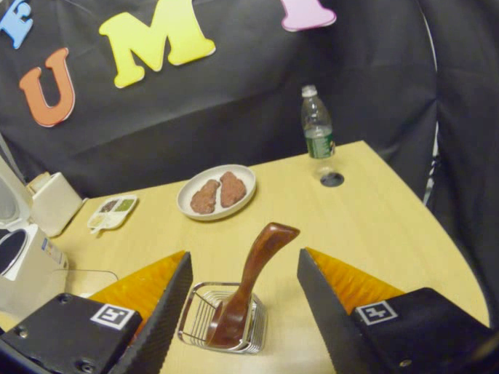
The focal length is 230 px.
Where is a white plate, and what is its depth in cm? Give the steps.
Location: (246, 175)
Edges: (178, 205), (255, 180)
Apparent size = √((255 − 178)² + (205 − 180)²) = 81 px
Actual size ≈ 20.0 cm
Distance = focal length × actual size / apparent size = 230 × 20.0 / 81 = 56.8 cm
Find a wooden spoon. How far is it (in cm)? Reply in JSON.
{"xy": [227, 324], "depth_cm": 17.6}
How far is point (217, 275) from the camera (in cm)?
34.4
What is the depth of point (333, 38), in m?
0.560
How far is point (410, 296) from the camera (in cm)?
6.2
